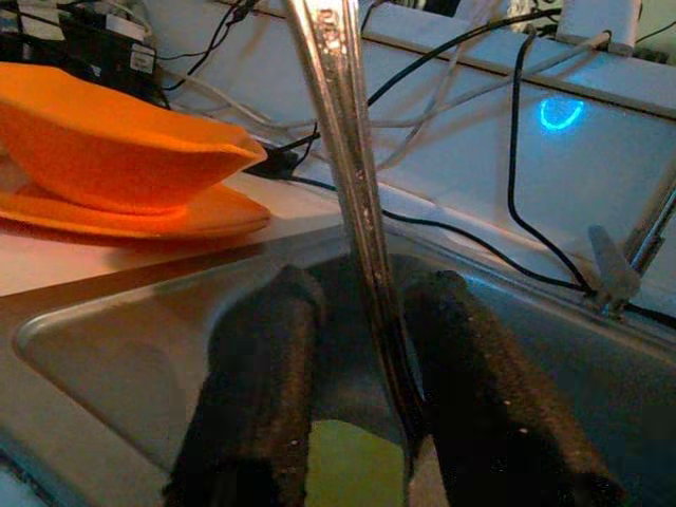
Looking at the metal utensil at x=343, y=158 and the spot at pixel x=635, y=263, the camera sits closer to the metal utensil at x=343, y=158.
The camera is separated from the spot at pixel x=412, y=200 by 20.8 inches.
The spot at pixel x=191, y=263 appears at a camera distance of 9.4 inches.
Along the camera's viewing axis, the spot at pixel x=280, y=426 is 2.3 inches out.
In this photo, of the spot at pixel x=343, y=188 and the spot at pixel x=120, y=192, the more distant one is the spot at pixel x=120, y=192.
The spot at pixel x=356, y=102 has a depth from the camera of 3.1 inches.
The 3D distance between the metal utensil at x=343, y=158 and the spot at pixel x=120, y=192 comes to 8.1 inches.
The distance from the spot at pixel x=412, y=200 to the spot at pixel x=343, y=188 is 18.0 inches.
